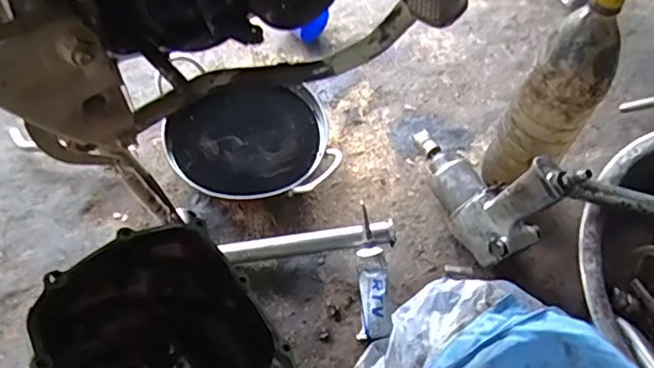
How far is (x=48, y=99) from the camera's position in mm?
425

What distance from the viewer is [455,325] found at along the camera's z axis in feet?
1.94

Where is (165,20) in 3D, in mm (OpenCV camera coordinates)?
(-134, -135, 468)

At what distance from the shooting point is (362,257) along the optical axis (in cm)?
67.2

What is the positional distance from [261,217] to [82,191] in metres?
0.24

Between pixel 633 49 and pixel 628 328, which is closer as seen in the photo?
pixel 628 328

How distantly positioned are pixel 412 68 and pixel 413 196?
22.9 cm

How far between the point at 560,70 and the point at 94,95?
452mm

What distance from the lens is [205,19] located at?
0.48 metres

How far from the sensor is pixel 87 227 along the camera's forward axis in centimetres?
73.3

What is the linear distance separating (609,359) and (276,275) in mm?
376

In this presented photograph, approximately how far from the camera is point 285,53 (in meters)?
0.90

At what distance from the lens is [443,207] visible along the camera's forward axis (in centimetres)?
75.1

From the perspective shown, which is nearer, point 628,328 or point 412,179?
point 628,328

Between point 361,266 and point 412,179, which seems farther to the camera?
point 412,179

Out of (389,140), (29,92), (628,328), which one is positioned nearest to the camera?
(29,92)

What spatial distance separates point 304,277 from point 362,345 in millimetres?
111

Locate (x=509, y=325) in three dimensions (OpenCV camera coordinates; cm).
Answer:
(18.4, 14.3, 56.9)

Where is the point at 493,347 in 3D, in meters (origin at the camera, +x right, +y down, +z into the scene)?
(0.161, 0.159, 0.548)

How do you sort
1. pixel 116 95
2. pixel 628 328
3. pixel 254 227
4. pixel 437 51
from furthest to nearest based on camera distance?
pixel 437 51 → pixel 254 227 → pixel 628 328 → pixel 116 95

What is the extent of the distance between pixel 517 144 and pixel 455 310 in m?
0.22

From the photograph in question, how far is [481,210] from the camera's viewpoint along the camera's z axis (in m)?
0.69

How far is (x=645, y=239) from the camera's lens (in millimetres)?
730
